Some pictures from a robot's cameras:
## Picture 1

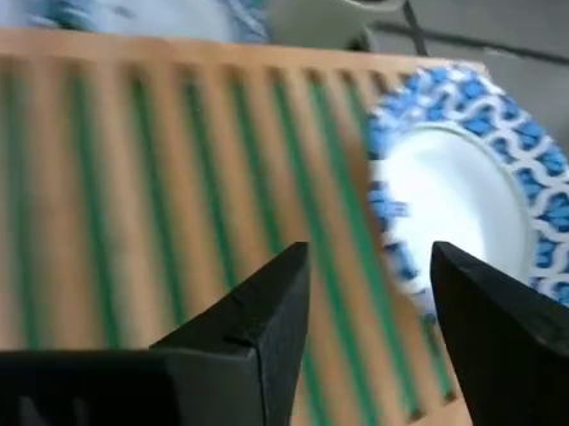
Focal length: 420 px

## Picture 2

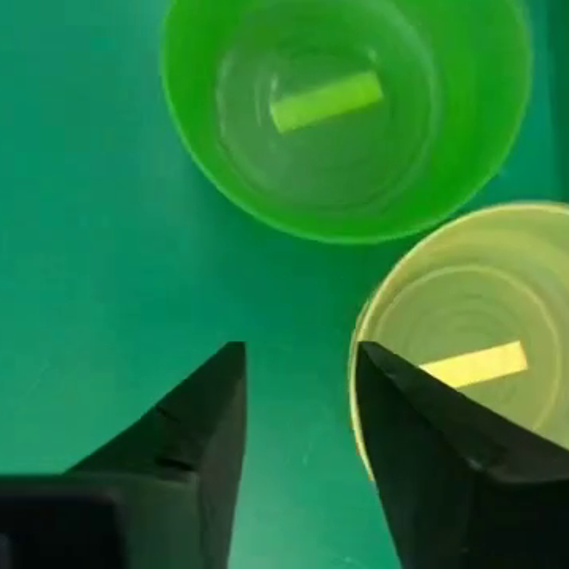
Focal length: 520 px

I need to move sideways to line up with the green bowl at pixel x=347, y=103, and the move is 23 millimeters to the right.
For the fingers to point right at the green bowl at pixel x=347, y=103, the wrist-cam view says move up.
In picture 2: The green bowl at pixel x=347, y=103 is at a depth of 204 millimeters.
